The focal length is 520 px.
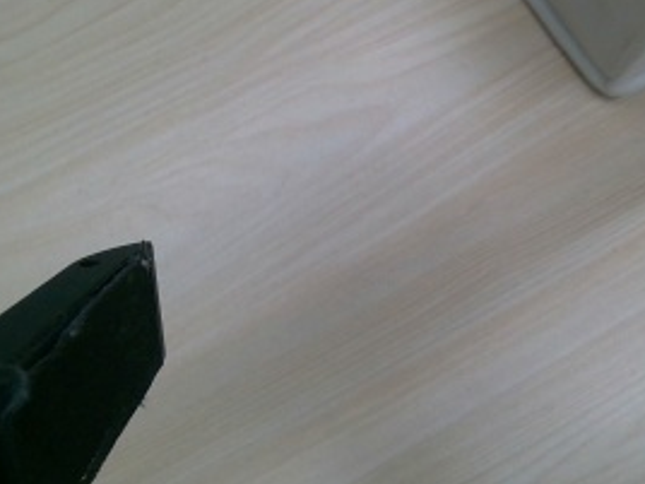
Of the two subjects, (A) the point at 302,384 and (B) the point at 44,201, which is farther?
(B) the point at 44,201

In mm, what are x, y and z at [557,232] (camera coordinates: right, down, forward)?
(102, -4, 218)

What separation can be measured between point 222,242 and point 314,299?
48 millimetres

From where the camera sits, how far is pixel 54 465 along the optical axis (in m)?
0.065

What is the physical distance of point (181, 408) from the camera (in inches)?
8.76

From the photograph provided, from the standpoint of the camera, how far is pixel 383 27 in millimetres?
247

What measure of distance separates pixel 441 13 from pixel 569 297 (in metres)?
0.146

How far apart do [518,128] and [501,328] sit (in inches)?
3.56

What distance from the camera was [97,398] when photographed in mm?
74

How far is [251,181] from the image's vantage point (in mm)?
239

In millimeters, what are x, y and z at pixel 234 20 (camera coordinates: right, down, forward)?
(-42, -108, 257)

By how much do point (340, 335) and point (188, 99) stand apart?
0.430 feet

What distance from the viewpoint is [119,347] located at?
0.079m

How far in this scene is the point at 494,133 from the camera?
23.0 centimetres

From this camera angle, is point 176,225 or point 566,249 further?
point 176,225

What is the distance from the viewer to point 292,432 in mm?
215

